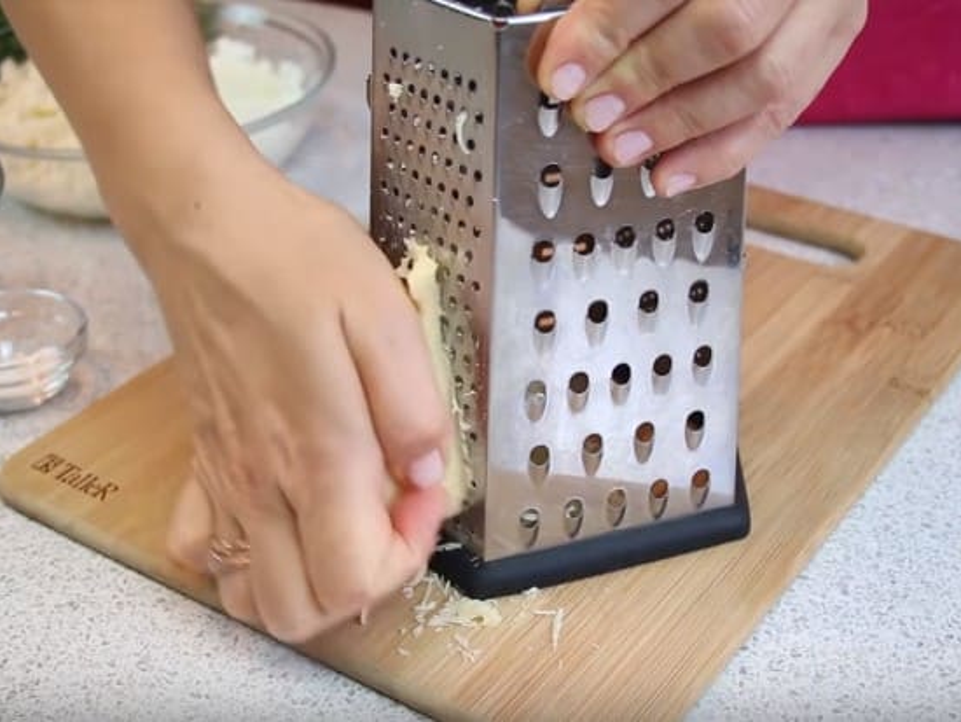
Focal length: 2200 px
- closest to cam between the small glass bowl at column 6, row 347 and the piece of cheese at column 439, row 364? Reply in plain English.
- Looking at the small glass bowl at column 6, row 347 and the piece of cheese at column 439, row 364, what sits nearer the lens is the piece of cheese.
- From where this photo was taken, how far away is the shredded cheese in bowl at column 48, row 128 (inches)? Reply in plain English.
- The z-distance from the camera to the shredded cheese in bowl at column 48, row 128 is 36.4 in.
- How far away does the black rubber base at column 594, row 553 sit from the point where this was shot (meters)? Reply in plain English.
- From where the picture was taken, the black rubber base at column 594, row 553 is about 0.710 m away.
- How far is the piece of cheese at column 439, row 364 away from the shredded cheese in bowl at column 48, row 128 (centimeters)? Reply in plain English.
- Measured in 3D, the distance from the piece of cheese at column 439, row 364 to the shredded cheese in bowl at column 48, row 128 is 30.8 cm.
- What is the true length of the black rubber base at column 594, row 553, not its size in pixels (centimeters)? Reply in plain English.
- The longest visible dimension of the black rubber base at column 594, row 553 is 10.0 cm.
